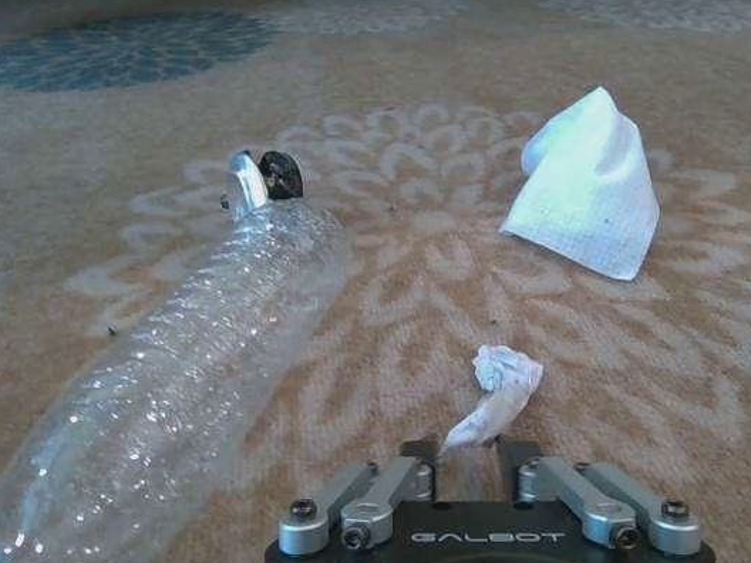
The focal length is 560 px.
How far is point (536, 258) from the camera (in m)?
0.347
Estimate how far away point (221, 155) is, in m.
0.474
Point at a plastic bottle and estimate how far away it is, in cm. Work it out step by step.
Pixel: (165, 380)
Endpoints: (92, 362), (230, 463)
Apparent size = √((230 - 92)² + (463 - 362)²) = 171 px
True size ≈ 6.7 cm
Depth = focal length · true size / apparent size = 560 · 6.7 / 171 = 21.9 cm
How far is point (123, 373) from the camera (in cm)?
20.1
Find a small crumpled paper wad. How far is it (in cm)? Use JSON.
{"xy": [499, 385], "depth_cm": 25.8}
